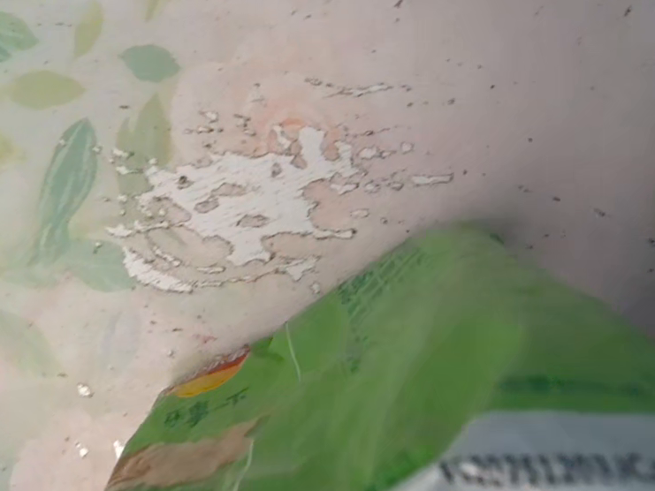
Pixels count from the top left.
<question>From where this photo was taken, how far away is point (635, 26)? Round it. Don't use digits.</question>
<answer>twenty-seven centimetres</answer>
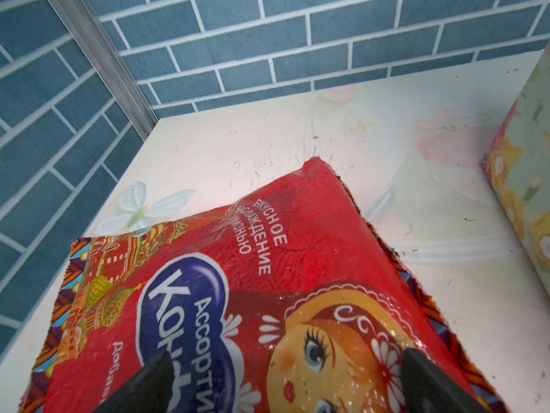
<question>From where this photo was taken, how far away is point (458, 254)? Round it. Don't use digits.</question>
<answer>sixteen centimetres</answer>
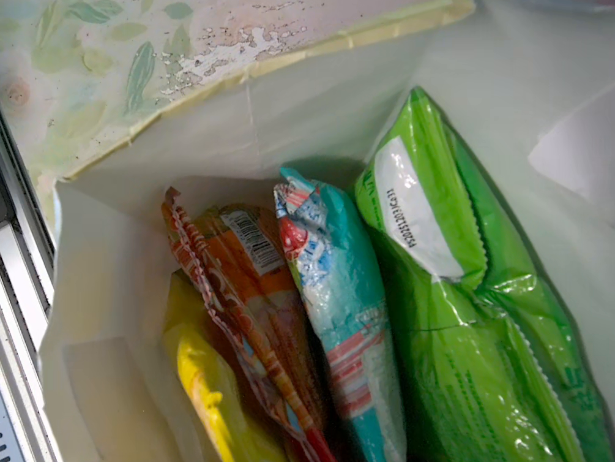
<question>From where this photo was taken, how far away is point (4, 208)? Round it. Don't use digits.</question>
<answer>thirty-four centimetres</answer>
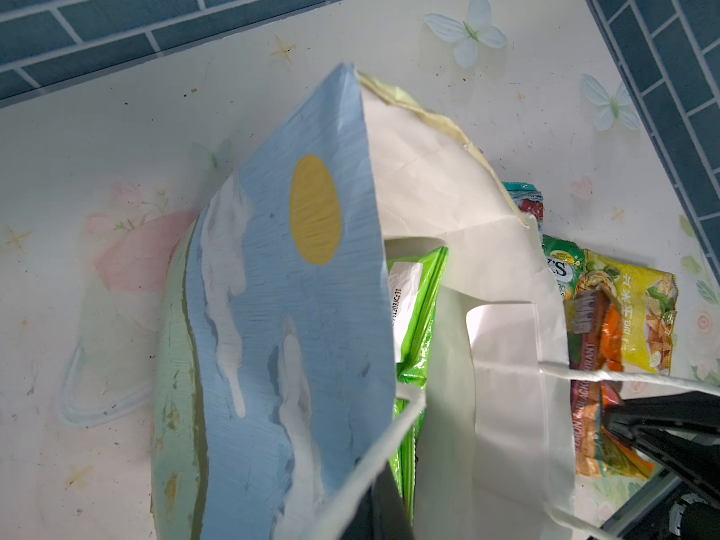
<question>From where this photo was taken, how far away is point (438, 177)? Round it. Don't use digits.</question>
<answer>fourteen centimetres</answer>
